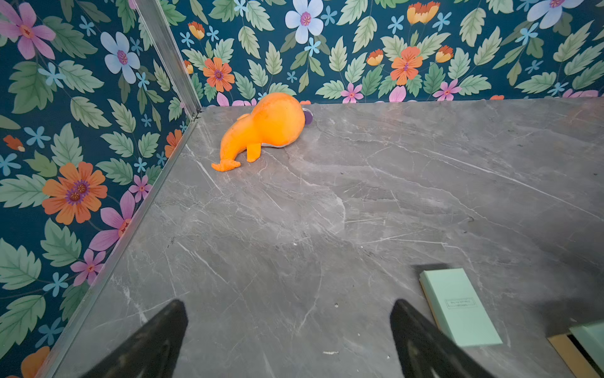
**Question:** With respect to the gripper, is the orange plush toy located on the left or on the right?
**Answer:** left

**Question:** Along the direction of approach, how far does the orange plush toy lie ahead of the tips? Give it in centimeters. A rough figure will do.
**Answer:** 38 cm

